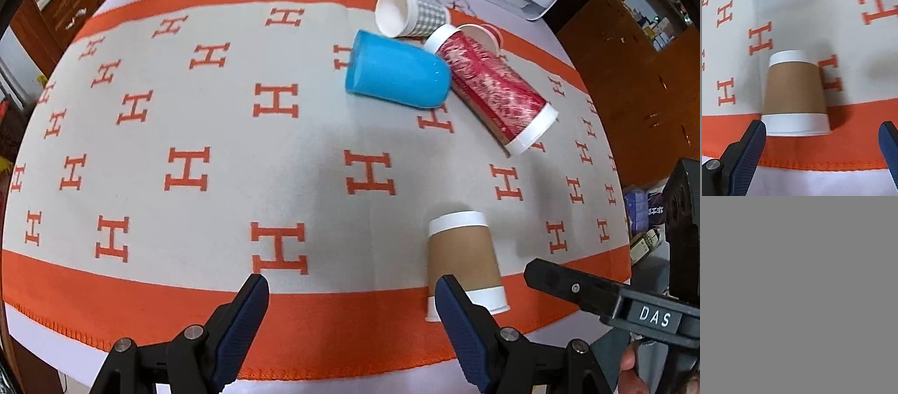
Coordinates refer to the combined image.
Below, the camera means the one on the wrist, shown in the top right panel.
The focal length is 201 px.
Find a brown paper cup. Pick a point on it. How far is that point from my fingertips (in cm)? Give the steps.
Where the fingertips would meet: at (823, 130), depth ~ 12.9 cm
Brown paper cup: at (795, 96), depth ~ 19.7 cm
Forward = object depth - fingertip depth = 19.7 - 12.9 = 6.8 cm
Right of the fingertips ~ -2.7 cm
Down from the fingertips ~ -1.6 cm
Distance = sqrt(forward**2 + right**2 + down**2) = sqrt(6.8**2 + (-2.7)**2 + (-1.6)**2) = 7.5 cm
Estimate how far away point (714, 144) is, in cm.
32.5
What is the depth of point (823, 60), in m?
0.254
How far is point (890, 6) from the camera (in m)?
0.226
